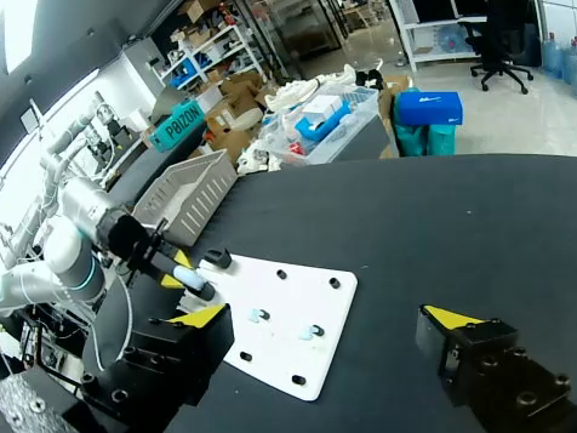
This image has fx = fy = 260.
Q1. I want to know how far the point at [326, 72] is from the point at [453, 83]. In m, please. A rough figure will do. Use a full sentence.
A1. A straight line from the point at [326, 72] to the point at [453, 83] would be 2.21 m long.

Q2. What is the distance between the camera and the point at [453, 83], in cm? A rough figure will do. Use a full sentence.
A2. The point at [453, 83] lies at roughly 182 cm from the camera.

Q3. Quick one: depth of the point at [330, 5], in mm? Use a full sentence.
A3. From where the picture was taken, the point at [330, 5] is about 3765 mm away.

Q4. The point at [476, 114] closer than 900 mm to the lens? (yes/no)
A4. No

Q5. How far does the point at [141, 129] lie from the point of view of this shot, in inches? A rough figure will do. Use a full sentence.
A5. The range from the camera to the point at [141, 129] is 152 in.

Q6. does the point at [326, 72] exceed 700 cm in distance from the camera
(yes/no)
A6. No

